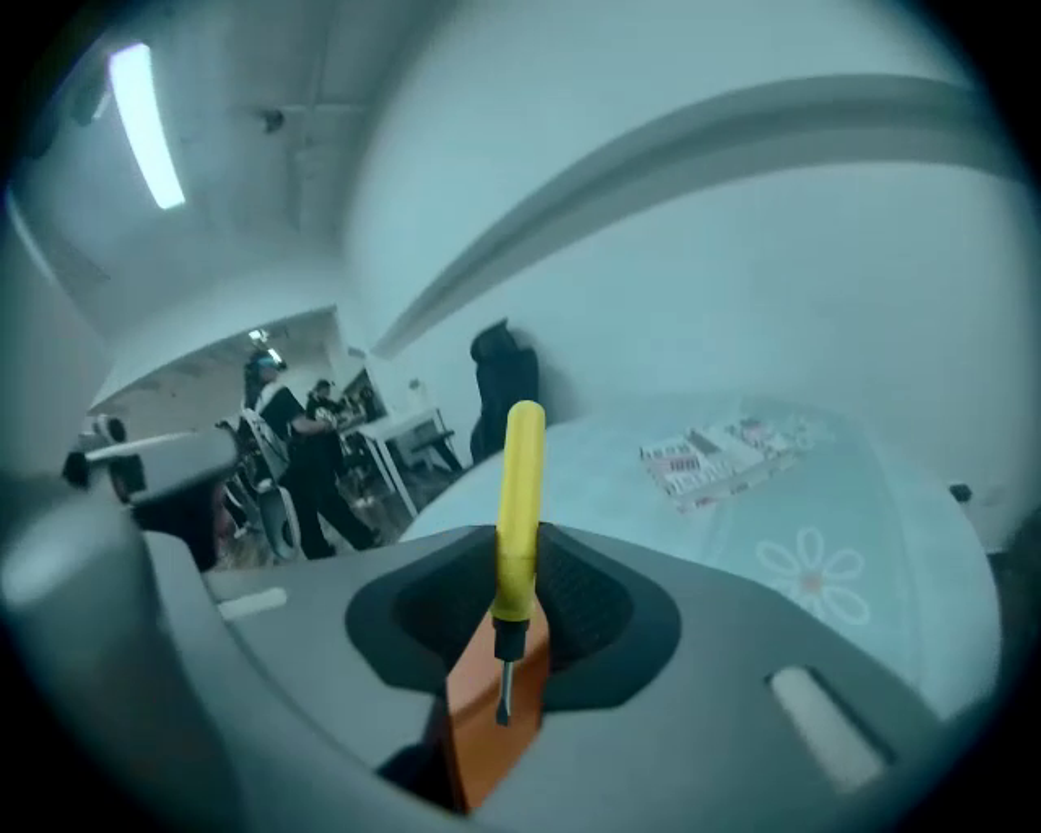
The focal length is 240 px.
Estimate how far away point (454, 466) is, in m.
1.281
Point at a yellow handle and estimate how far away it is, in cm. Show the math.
Position in the image: (526, 423)
Endpoints: (499, 509), (538, 512)
Span in pixels = √((538 − 499)² + (512 − 509)²) = 39 px
Physical span ≈ 1.8 cm
Distance from the camera = focal length × physical span / span in pixels = 240 × 1.8 / 39 = 11.1 cm
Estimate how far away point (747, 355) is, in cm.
54.5
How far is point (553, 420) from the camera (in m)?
1.172
